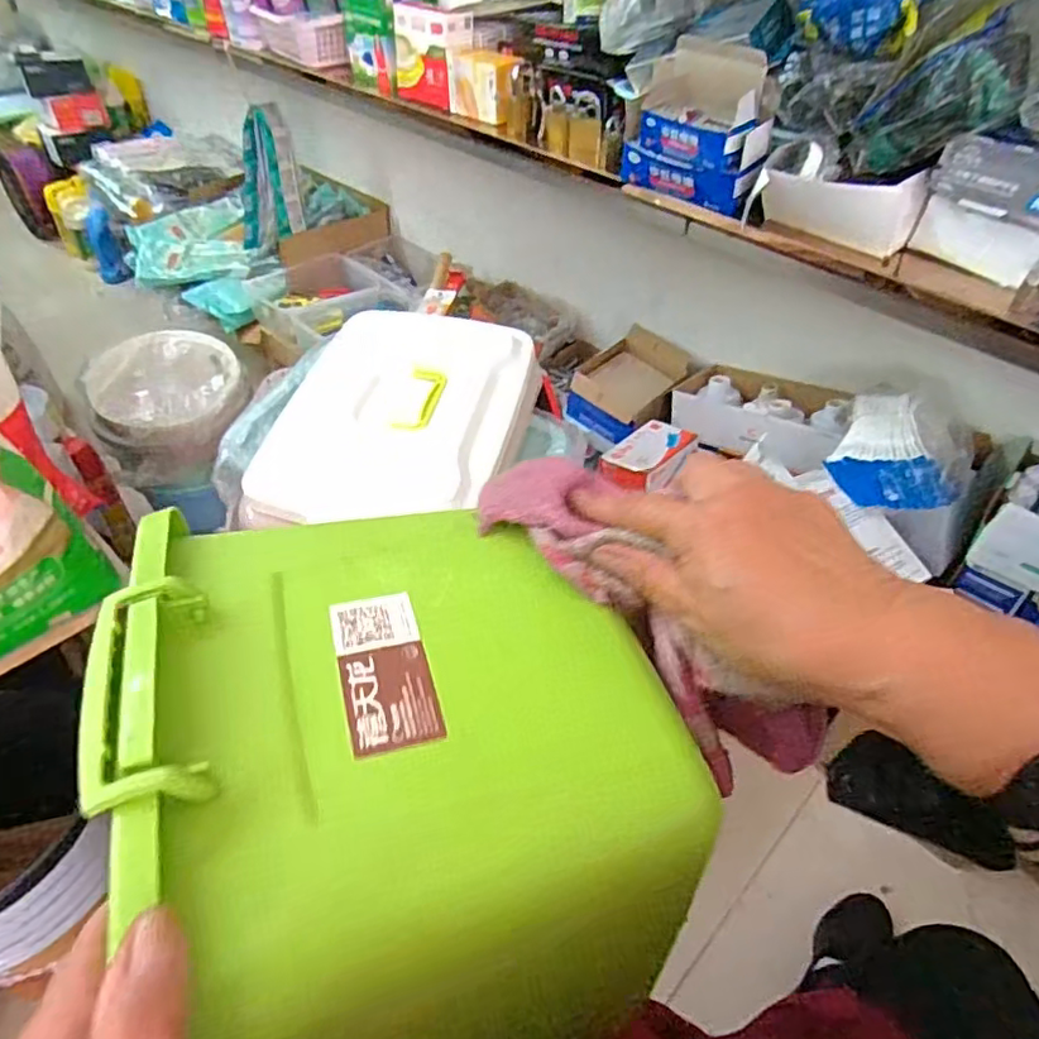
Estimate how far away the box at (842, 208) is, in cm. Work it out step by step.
Opposite edges: (761, 204), (926, 205)
True size ~ 18.6 cm
Apparent size = sqrt((926 - 761)**2 + (205 - 204)**2) = 165 px
Focal length ~ 710 px
Depth = focal length * true size / apparent size = 710 * 18.6 / 165 = 80.0 cm
